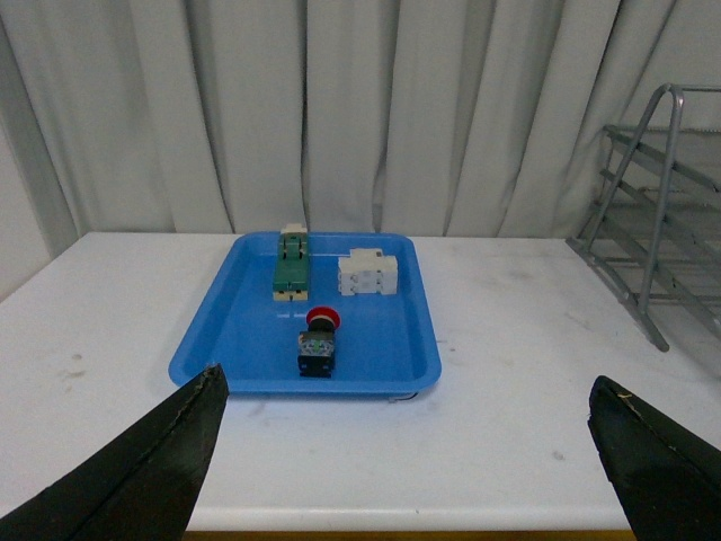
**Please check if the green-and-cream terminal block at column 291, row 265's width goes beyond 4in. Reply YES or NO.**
NO

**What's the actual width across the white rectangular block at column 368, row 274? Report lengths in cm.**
Looks like 7.7cm.

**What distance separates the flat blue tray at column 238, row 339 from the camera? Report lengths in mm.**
It's about 514mm away.

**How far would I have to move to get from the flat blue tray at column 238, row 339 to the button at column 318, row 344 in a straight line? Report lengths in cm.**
~10.7cm

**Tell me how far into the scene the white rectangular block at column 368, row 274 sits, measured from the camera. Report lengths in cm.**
Estimated at 58.1cm.

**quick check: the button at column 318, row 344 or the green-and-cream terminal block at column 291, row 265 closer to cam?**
Looks like the button.

